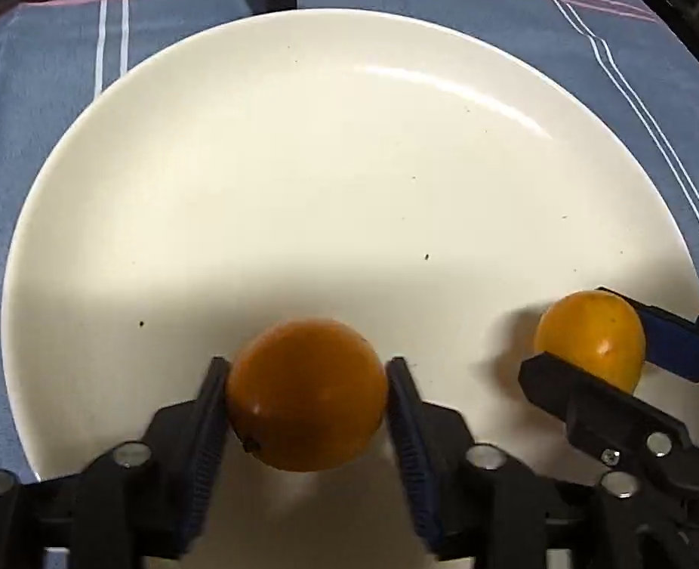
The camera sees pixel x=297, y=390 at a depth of 0.098 m.
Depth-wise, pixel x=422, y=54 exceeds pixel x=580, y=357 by 0.063 m.
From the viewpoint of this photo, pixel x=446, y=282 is 0.168 m away.
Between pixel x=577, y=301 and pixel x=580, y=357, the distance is 0.019 m.
